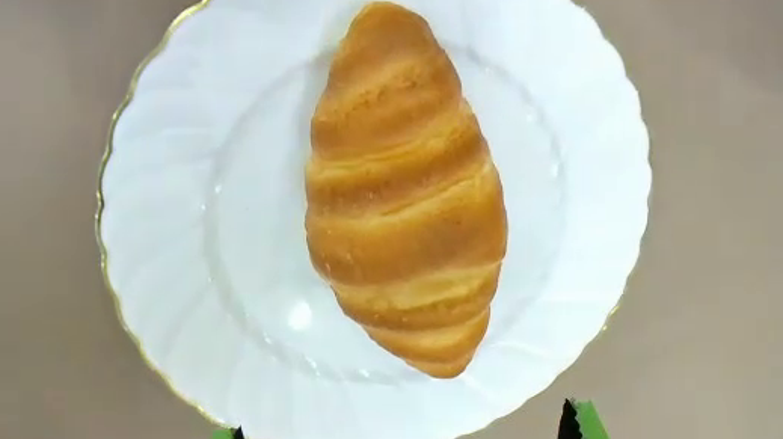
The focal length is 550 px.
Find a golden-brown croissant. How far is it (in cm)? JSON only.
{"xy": [403, 186], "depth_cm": 16.5}
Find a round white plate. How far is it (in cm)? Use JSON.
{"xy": [207, 208], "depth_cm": 18.9}
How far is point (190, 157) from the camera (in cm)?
17.9
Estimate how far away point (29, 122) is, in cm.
17.0
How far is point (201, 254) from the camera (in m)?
0.197
